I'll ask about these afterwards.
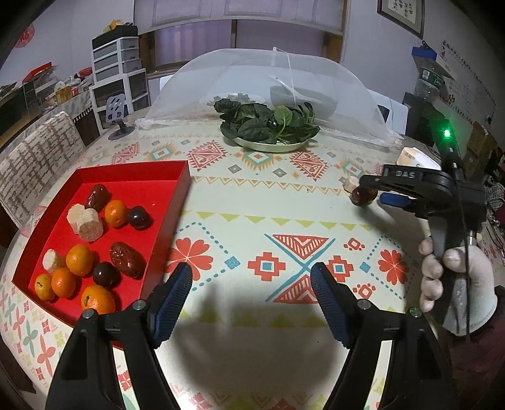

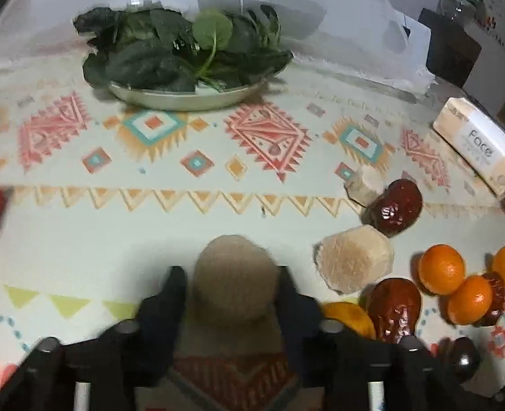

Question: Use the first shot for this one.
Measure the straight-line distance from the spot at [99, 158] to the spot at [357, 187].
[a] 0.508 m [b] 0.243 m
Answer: [a] 0.508 m

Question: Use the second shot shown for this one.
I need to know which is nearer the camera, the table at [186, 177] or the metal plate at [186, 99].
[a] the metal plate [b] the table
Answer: [b] the table

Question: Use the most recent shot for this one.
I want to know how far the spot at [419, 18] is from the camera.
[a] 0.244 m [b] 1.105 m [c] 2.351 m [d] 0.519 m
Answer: [b] 1.105 m

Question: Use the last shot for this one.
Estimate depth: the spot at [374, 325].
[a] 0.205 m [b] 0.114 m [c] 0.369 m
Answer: [b] 0.114 m

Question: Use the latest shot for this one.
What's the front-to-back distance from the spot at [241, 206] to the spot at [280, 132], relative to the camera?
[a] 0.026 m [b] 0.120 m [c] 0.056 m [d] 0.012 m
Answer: [c] 0.056 m

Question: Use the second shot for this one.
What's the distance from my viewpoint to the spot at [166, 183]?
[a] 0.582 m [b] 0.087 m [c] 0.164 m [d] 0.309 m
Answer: [c] 0.164 m

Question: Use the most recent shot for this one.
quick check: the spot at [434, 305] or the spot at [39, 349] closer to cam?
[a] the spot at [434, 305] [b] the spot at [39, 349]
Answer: [b] the spot at [39, 349]

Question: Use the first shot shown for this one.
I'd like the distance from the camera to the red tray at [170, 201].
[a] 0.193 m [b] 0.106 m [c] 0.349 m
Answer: [a] 0.193 m

